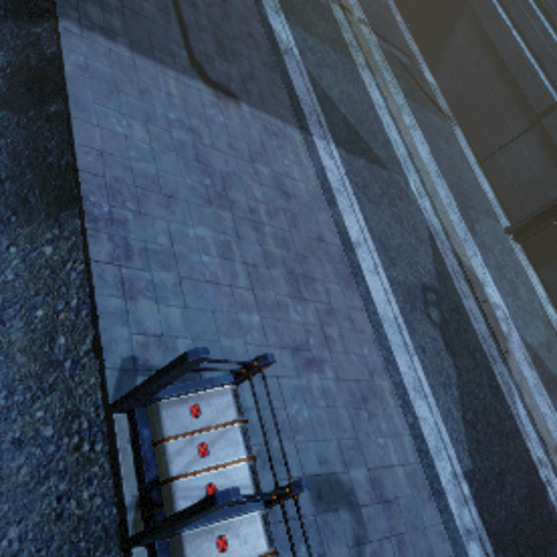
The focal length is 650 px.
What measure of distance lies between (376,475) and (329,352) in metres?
1.76

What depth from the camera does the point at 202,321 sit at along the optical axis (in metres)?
7.89

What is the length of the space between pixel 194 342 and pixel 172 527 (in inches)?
96.9

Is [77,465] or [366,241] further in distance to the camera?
[366,241]

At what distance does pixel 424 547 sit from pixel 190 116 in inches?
275

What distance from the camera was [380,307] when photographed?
1107 centimetres

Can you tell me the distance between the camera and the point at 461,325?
1301 cm

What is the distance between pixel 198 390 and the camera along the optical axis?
6495mm

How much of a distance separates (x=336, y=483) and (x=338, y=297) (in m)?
3.09

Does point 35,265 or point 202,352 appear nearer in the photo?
point 202,352

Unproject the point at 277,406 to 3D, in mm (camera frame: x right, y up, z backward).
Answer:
(16, -1527, -8069)

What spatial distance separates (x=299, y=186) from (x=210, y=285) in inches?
141

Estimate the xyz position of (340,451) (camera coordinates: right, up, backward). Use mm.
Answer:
(819, -2174, -8478)

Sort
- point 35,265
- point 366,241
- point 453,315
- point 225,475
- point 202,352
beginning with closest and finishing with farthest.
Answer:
point 202,352
point 225,475
point 35,265
point 366,241
point 453,315

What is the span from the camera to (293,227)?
34.1 feet

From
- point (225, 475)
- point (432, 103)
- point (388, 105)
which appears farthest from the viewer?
point (432, 103)

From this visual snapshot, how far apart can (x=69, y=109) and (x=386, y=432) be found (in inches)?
241

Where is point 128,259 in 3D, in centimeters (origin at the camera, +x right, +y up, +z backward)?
(-170, 25, -754)

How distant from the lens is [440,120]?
1983 centimetres

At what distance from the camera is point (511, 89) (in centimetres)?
1990

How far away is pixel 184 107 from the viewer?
9.91 metres

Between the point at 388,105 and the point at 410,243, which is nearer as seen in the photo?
the point at 410,243

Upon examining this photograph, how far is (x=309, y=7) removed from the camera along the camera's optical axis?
16.5 m
